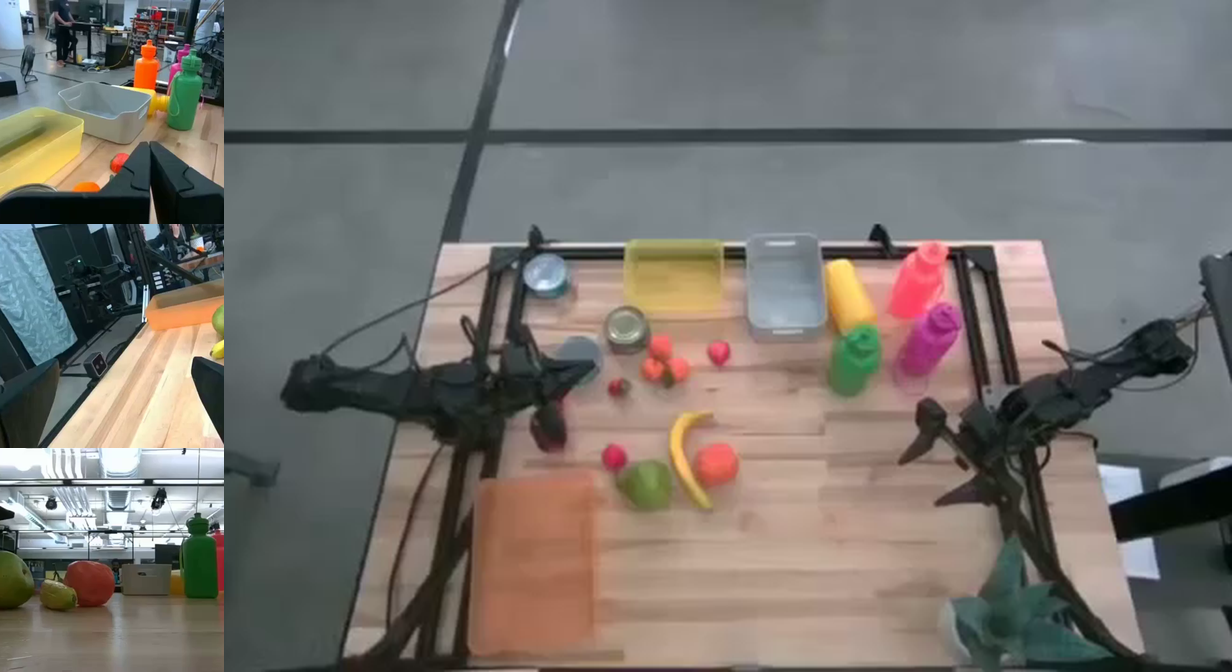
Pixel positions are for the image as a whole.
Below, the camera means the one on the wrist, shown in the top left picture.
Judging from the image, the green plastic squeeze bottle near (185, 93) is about 19.5 cm long.
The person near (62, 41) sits 413.6 cm from the camera.
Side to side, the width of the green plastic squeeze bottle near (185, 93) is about 7.2 cm.
